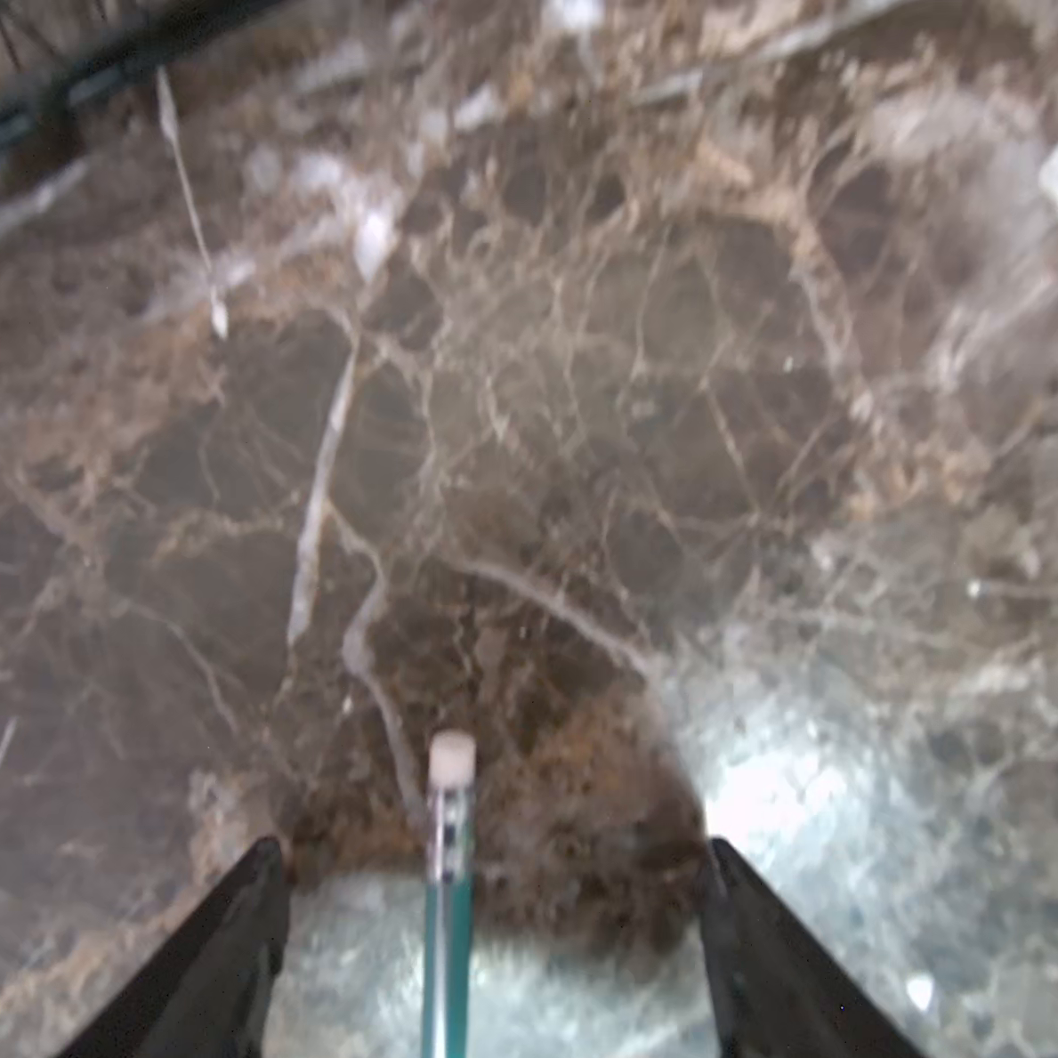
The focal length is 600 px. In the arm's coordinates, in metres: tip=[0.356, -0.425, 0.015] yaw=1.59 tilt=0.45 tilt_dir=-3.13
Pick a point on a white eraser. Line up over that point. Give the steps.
White eraser: at (456, 747)
Where the gripper would land: (487, 861)
Error right in the picture ≈ -0.005 m
Error up in the picture ≈ 0.018 m
Picture right, in the arm's axes = (cos(yaw), sin(yaw)) = (cos(1.59), sin(1.59)) = (-0.019, 1.000)
Picture up, in the arm's axes = (-sin(yaw), cos(yaw)) = (-1.000, -0.019)
Move = error right × picture right + error up × picture up = -0.005 × (-0.019, 1.000) + 0.018 × (-1.000, -0.019) = (-0.018, -0.005) m
Goal = tip + move = (0.356, -0.425) + (-0.018, -0.005) = (0.338, -0.430) m
Length of the move = √((-0.018)² + (-0.005)²) = 0.019 m
Lined up to begin with (within 0.02 m)? 0.019 < 0.02, so yes
